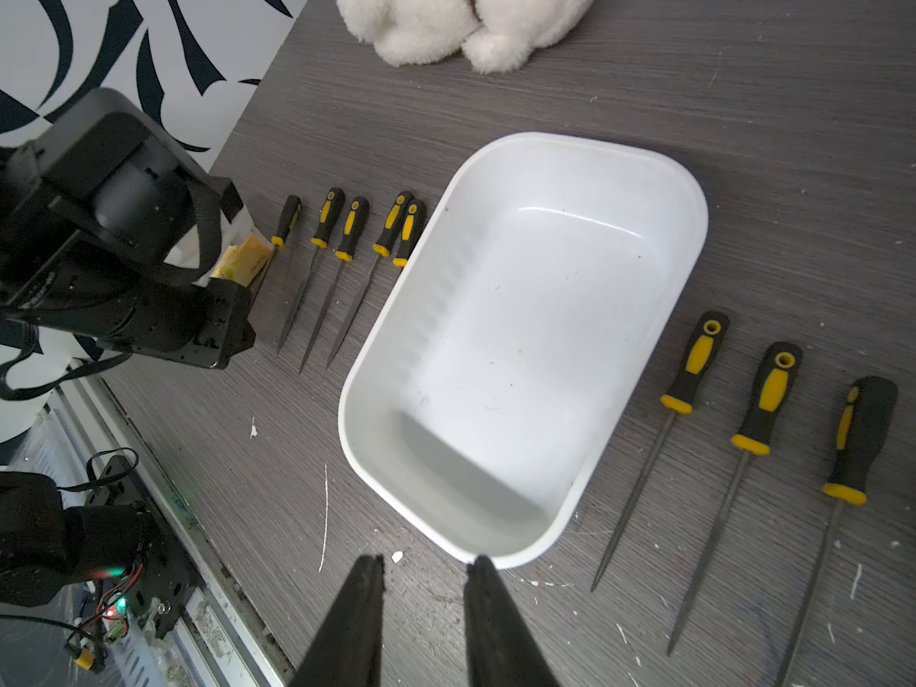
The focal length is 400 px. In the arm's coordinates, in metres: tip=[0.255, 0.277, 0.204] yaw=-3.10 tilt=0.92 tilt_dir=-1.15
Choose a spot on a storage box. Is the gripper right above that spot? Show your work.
Storage box: pixel (528, 334)
Going straight down, the gripper lands at: (542, 540)
Offset right in the image ≈ -0.010 m
Offset up in the image ≈ 0.128 m
Image right, in the arm's axes = (cos(yaw), sin(yaw)) = (cos(-3.10), sin(-3.10)) = (-0.999, -0.042)
Image up, in the arm's axes = (-sin(yaw), cos(yaw)) = (0.042, -0.999)
Move = offset right * image right + offset up * image up = -0.010 * (-0.999, -0.042) + 0.128 * (0.042, -0.999) = (0.015, -0.127) m
Target = tip + move = (0.255, 0.277) + (0.015, -0.127) = (0.270, 0.150) m
Length of the move = sqrt(0.015^2 + (-0.127)^2) = 0.128 m
Lined up (within 0.02 m)? 0.128 >= 0.02, so no
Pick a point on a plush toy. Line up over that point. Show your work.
Plush toy: pixel (460, 19)
Going straight down, the gripper lands at: (542, 540)
Offset right in the image ≈ -0.032 m
Offset up in the image ≈ 0.387 m
Image right, in the arm's axes = (cos(yaw), sin(yaw)) = (cos(-3.10), sin(-3.10)) = (-0.999, -0.042)
Image up, in the arm's axes = (-sin(yaw), cos(yaw)) = (0.042, -0.999)
Move = offset right * image right + offset up * image up = -0.032 * (-0.999, -0.042) + 0.387 * (0.042, -0.999) = (0.048, -0.385) m
Target = tip + move = (0.255, 0.277) + (0.048, -0.385) = (0.303, -0.108) m
Length of the move = sqrt(0.048^2 + (-0.385)^2) = 0.388 m
Lined up before the move (within 0.02 m)? 0.388 >= 0.02, so no
